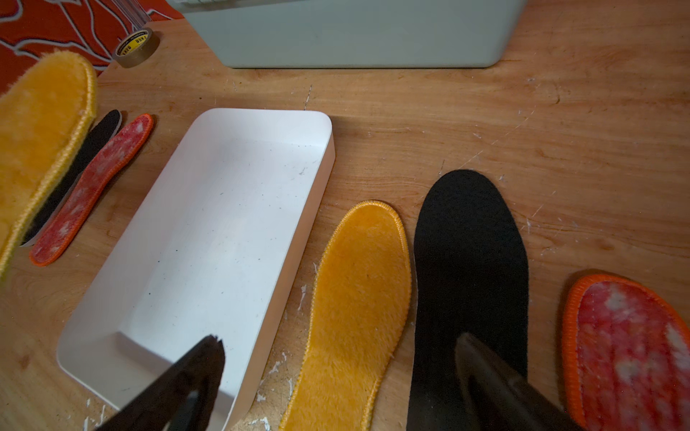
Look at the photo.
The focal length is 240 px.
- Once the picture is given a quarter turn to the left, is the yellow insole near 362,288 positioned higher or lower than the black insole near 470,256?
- lower
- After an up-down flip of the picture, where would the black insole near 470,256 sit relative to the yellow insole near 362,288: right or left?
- right
